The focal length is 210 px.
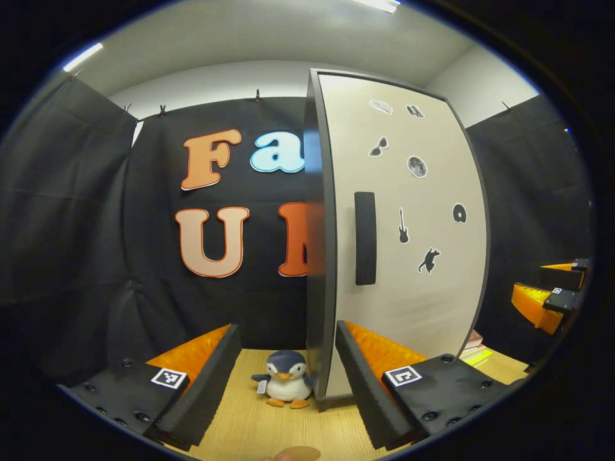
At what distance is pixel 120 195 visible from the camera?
0.619 metres

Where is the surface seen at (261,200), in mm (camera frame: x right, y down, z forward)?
(-170, -131, 745)

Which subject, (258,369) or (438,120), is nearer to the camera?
(438,120)

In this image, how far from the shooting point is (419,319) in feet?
0.994

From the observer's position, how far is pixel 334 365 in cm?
29.0

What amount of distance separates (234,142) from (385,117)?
2.268 feet

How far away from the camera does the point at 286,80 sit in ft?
2.839

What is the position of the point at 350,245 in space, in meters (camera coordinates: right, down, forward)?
(0.064, 0.025, 0.299)

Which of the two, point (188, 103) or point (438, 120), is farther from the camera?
point (188, 103)

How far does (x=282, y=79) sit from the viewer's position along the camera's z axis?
86.4 centimetres

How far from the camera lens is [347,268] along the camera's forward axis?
0.975 ft

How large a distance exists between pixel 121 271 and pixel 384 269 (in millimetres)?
930

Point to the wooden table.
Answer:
[255, 422]

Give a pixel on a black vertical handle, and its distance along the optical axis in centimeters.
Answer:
(365, 238), 27.0 centimeters

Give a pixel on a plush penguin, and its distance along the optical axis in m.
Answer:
[287,379], 0.365 m

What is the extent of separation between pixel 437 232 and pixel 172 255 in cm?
89.2

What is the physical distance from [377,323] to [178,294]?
31.08 inches

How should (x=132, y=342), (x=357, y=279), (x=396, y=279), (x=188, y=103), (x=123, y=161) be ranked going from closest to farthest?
(x=357, y=279) → (x=396, y=279) → (x=132, y=342) → (x=123, y=161) → (x=188, y=103)

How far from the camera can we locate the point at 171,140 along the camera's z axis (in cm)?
74.3

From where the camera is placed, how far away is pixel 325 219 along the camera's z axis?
310 millimetres
